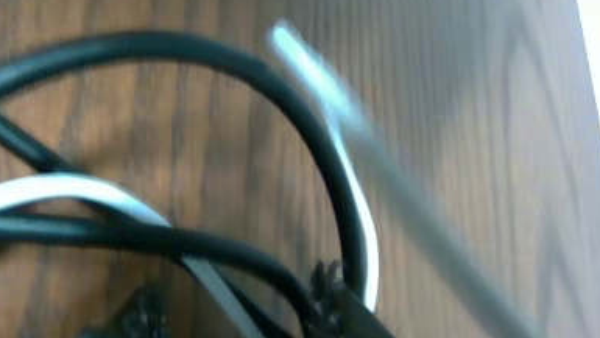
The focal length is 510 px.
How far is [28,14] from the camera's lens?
95mm

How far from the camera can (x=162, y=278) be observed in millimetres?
108

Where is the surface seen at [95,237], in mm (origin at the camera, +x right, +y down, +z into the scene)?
(-38, 13, 89)

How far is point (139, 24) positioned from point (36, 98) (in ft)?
0.10

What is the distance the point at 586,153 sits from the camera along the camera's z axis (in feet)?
0.98

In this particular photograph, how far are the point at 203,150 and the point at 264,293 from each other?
0.04 metres

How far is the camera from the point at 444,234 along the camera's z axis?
188 millimetres

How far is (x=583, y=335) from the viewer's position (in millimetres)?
255

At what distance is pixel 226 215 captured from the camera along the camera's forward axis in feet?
0.40

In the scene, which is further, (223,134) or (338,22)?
(338,22)

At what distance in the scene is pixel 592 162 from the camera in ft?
0.99

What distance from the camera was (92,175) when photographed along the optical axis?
0.10m

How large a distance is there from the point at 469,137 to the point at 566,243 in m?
0.09

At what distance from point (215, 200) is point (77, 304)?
0.131 ft

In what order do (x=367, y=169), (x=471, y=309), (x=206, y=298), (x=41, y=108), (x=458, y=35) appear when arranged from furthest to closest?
(x=458, y=35), (x=471, y=309), (x=367, y=169), (x=206, y=298), (x=41, y=108)

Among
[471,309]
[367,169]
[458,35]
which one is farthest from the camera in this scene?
[458,35]

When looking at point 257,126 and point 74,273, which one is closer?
point 74,273

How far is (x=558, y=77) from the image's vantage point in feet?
0.96

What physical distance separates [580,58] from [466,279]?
200 millimetres

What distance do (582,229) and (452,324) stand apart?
0.13 m

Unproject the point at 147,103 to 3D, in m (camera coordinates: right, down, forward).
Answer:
(-0.035, -0.015, 0.111)

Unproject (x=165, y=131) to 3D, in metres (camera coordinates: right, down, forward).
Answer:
(-0.031, -0.009, 0.114)

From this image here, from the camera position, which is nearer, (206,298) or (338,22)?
(206,298)
